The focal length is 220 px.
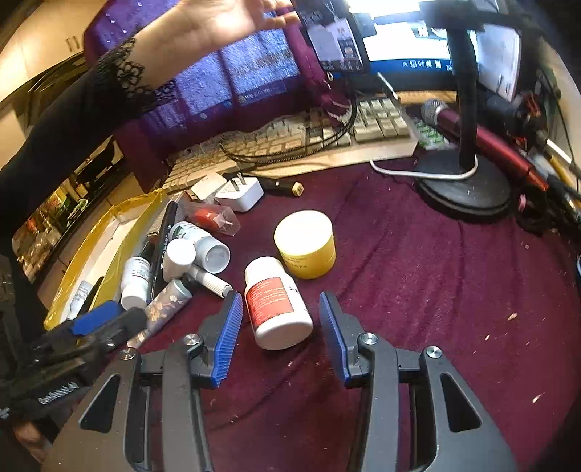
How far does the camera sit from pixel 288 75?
0.263 meters

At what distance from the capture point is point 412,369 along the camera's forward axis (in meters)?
0.060

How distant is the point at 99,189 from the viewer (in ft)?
2.703

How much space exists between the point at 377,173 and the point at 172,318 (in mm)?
249

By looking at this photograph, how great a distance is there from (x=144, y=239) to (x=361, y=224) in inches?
10.88

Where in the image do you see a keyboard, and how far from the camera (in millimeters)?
[291,138], 293 millimeters

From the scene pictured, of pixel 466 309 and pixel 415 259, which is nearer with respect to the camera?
pixel 466 309

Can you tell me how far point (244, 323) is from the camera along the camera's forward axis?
0.490 ft

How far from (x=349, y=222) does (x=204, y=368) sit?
15.6 cm

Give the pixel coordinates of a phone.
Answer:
[334, 40]

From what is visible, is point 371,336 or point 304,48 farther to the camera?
point 304,48

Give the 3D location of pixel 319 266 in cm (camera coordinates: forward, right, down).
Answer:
(14.8, 2.7, 1.8)

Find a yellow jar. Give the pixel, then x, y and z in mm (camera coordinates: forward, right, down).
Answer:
(305, 243), at (140, 16, 3)

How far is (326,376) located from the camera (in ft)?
0.345

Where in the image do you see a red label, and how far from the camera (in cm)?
(276, 303), 11.6 cm

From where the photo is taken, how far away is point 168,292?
0.567 ft

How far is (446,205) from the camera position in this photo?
142 mm

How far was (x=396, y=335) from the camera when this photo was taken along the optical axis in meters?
0.106

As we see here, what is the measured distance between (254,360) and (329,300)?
0.220 feet

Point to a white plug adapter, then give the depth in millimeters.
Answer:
(240,192), 239 millimeters

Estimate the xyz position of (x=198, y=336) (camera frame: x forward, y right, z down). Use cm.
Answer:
(7.6, -3.1, 3.7)

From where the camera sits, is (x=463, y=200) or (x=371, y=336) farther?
(x=463, y=200)
